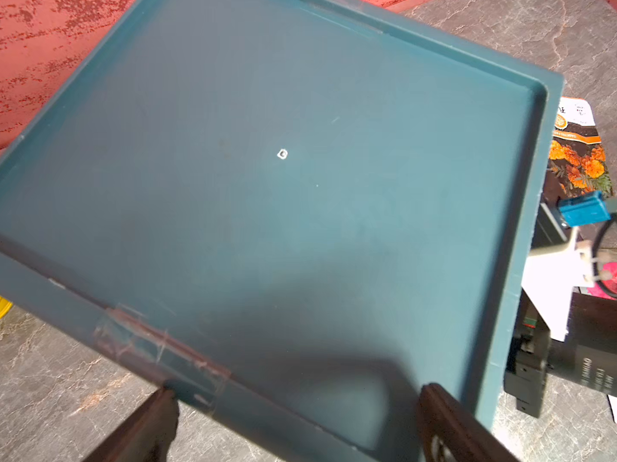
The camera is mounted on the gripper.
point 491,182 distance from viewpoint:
13.3cm
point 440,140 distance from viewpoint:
13.8cm
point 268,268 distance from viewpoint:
11.3cm
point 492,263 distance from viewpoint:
12.0cm
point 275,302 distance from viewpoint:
10.8cm
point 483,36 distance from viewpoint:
45.6cm
